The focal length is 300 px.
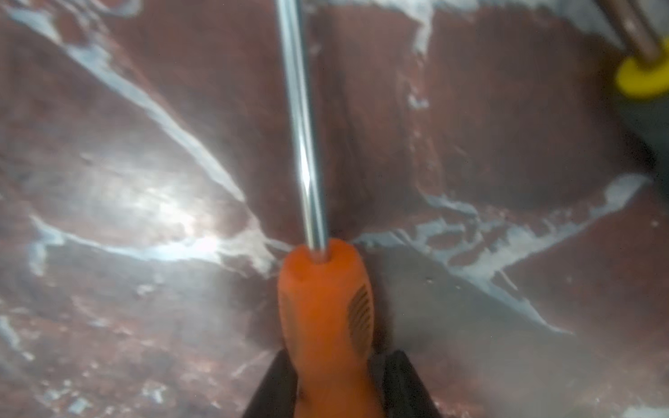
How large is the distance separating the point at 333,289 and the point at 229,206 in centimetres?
3.2

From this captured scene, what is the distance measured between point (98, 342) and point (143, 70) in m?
0.074

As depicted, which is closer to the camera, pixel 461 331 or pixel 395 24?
pixel 395 24

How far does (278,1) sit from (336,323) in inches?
2.51

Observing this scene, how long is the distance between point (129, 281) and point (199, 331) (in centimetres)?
2.3

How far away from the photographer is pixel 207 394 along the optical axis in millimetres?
103

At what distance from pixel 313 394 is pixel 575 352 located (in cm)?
10.2

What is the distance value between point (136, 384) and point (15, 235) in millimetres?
53

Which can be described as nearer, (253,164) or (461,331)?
(253,164)

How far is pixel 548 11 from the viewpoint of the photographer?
0.064 metres

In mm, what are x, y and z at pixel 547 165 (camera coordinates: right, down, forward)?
(57, -11, 80)

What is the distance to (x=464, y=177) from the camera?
79 millimetres

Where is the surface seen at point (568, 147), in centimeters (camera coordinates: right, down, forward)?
(6.2, -1.5, 7.9)

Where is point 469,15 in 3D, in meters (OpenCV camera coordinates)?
(0.029, -0.039, 0.063)

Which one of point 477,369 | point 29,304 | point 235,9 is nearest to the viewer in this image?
point 235,9

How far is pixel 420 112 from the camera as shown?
0.233 ft

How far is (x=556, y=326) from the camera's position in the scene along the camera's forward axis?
107 millimetres

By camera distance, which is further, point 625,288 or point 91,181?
point 625,288

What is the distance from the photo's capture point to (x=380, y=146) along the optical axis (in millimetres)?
74

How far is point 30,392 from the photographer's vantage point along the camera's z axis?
9.6cm

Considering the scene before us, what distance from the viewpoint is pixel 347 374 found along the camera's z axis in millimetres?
75

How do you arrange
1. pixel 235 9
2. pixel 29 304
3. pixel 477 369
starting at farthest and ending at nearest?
pixel 477 369, pixel 29 304, pixel 235 9

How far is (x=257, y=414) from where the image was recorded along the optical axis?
70mm
